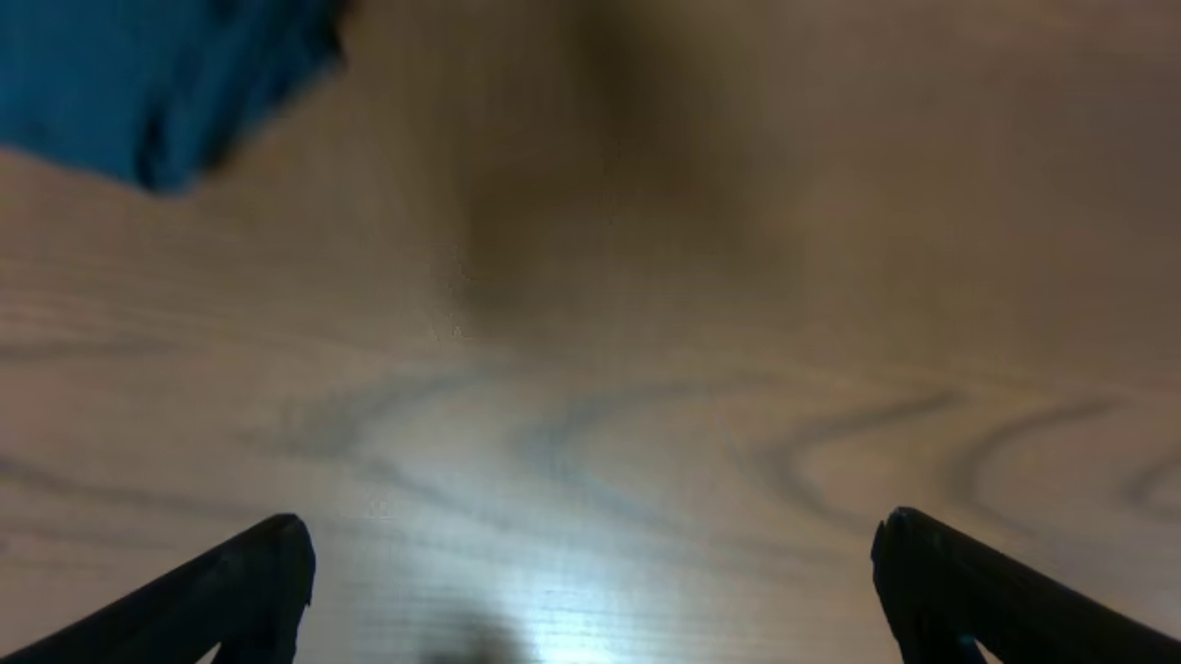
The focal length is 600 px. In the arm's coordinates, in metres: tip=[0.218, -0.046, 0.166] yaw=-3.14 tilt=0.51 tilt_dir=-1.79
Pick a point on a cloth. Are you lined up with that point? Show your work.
Cloth: pixel (141, 80)
Where the gripper would land: (542, 422)
Error right in the picture ≈ -0.152 m
Error up in the picture ≈ 0.129 m
Picture right, in the arm's axes = (cos(yaw), sin(yaw)) = (cos(-3.14), sin(-3.14)) = (-1.000, -0.002)
Picture up, in the arm's axes = (-sin(yaw), cos(yaw)) = (0.002, -1.000)
Move = error right × picture right + error up × picture up = -0.152 × (-1.000, -0.002) + 0.129 × (0.002, -1.000) = (0.152, -0.129) m
New position = tip + move = (0.218, -0.046) + (0.152, -0.129) = (0.370, -0.175) m
Length of the move = √(0.152² + (-0.129)²) = 0.199 m
Lined up (within 0.02 m)? 0.199 ≥ 0.02, so no
